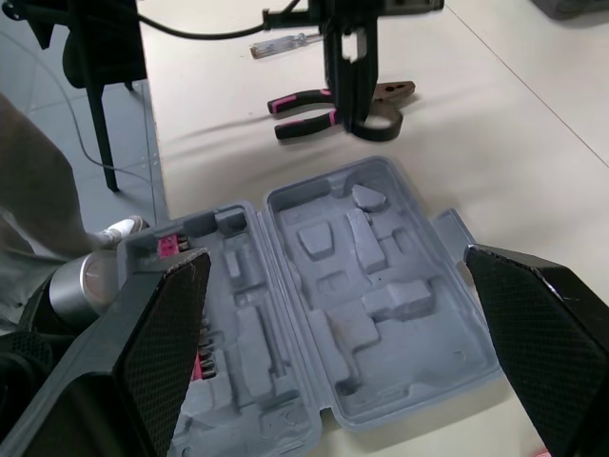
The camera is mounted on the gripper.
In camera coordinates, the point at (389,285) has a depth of 28.1cm.
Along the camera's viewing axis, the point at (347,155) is 36.2cm out.
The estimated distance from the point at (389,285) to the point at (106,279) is 30.9cm.
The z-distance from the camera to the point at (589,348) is 6.0cm.
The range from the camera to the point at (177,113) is 41.3cm.
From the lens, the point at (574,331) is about 6.2cm away.
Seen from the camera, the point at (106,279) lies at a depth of 40.6cm.
